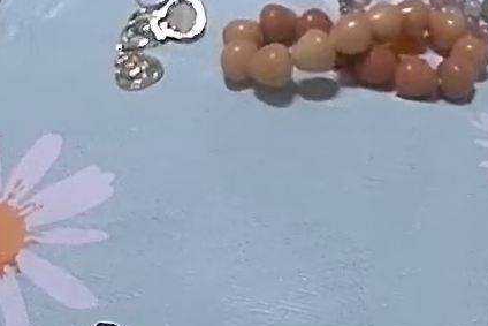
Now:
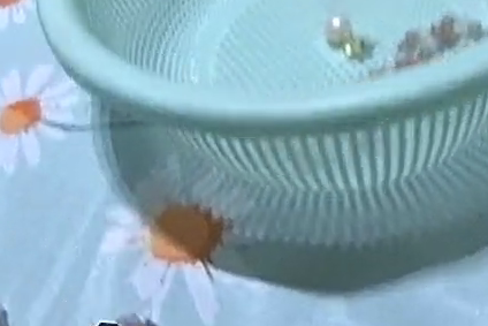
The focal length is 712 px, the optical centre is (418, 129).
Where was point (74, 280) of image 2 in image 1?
out of view
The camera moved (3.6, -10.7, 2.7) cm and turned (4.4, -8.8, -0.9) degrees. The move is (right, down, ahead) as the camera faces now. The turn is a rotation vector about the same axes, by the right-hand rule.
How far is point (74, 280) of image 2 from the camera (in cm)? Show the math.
Same point in image 1: out of view, so can't triangulate
Depth by eye ~ 22.5 cm
